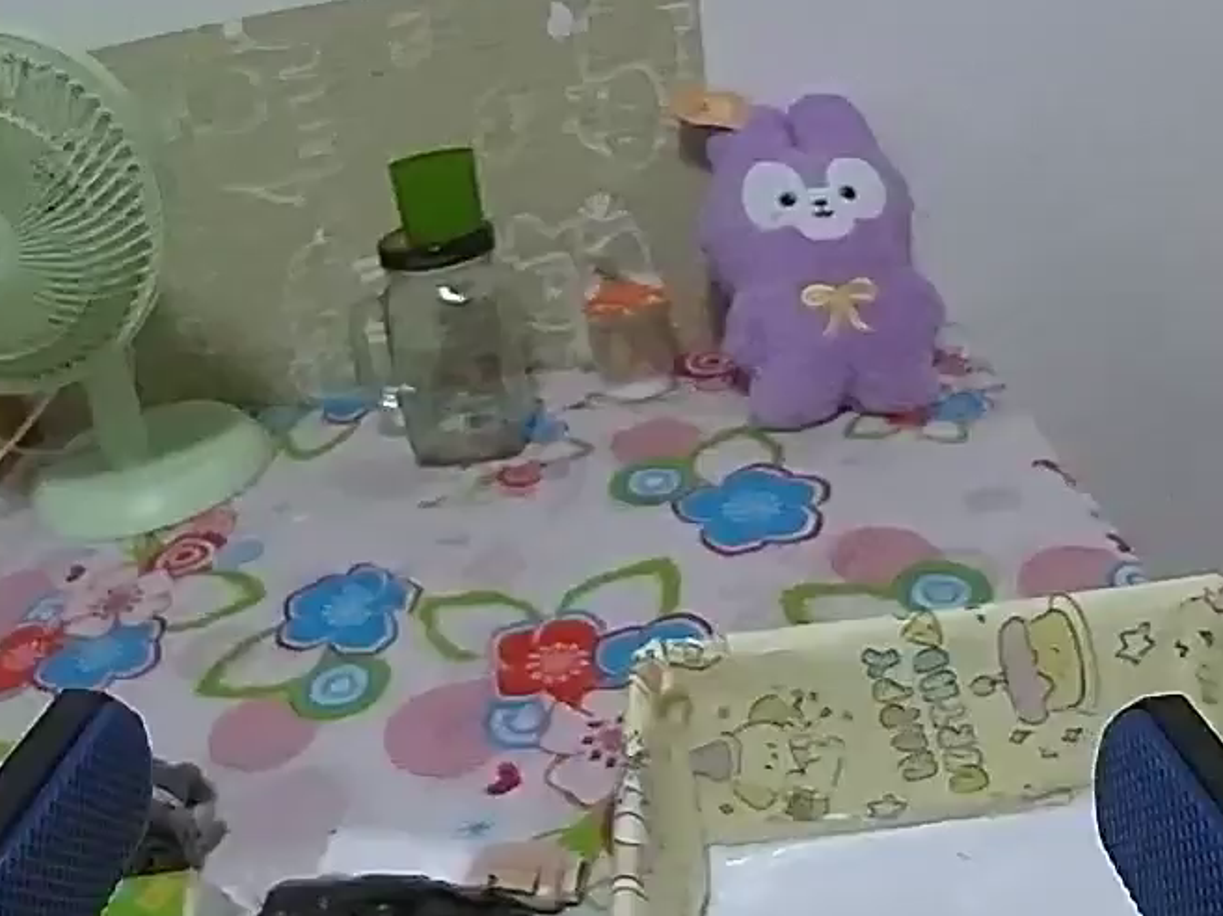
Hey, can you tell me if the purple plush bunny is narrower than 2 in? no
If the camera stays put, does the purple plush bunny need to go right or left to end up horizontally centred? left
